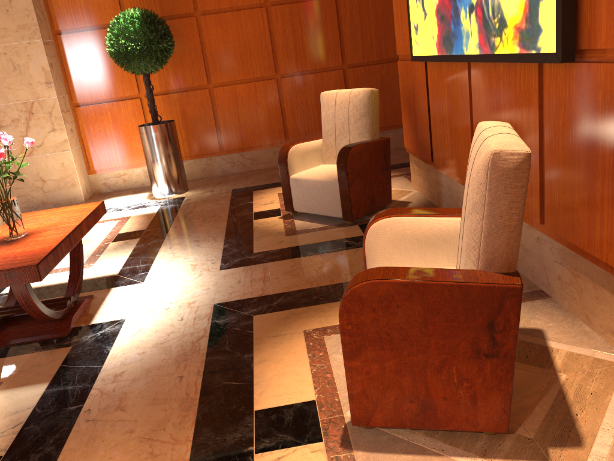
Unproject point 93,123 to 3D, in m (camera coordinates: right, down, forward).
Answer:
(-2.49, -0.99, 6.20)

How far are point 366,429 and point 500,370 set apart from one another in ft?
1.76

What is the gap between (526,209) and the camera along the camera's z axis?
2.64m

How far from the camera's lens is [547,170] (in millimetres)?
2378

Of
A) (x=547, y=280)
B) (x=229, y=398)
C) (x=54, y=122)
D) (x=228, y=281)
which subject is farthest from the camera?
(x=54, y=122)

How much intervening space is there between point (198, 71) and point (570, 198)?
15.9ft

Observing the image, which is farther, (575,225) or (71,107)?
(71,107)

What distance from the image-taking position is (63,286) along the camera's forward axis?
3634 mm

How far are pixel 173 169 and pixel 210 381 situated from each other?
12.3 feet

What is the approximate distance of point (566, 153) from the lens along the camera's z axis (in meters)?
2.21

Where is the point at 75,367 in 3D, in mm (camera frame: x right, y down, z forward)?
(-1117, 765, 2567)

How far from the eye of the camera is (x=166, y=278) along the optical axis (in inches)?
138

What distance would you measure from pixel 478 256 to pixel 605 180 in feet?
2.29

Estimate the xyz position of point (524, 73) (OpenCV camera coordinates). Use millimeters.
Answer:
(1003, -624, 2445)

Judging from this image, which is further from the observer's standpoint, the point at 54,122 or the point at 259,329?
the point at 54,122

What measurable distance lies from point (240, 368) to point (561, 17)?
1928 mm

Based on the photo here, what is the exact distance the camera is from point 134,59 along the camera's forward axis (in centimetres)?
532

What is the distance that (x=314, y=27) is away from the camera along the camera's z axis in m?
6.16

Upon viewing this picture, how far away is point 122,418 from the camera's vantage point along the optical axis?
7.01ft

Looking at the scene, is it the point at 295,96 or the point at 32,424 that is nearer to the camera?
the point at 32,424

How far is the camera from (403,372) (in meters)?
1.74

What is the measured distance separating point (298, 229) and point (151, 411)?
7.05 feet

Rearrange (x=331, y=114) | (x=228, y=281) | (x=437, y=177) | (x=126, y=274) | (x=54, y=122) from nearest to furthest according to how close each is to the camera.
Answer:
(x=228, y=281) → (x=126, y=274) → (x=437, y=177) → (x=331, y=114) → (x=54, y=122)
